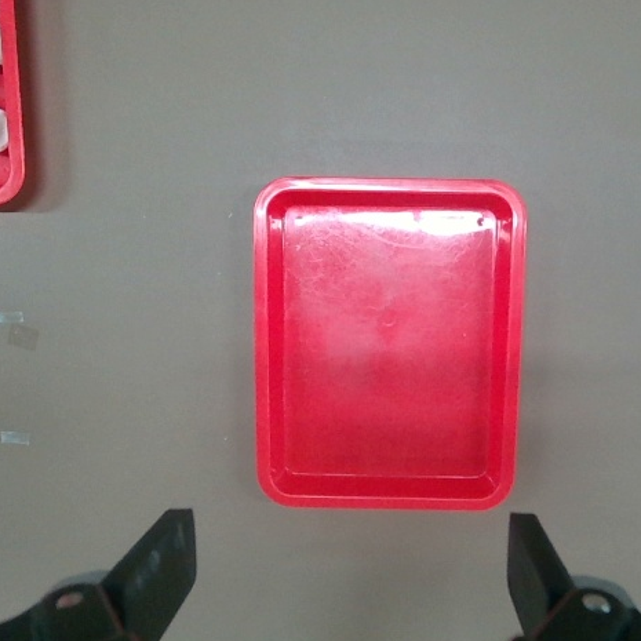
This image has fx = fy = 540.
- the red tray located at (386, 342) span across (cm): 26.4
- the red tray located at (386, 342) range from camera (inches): 21.9
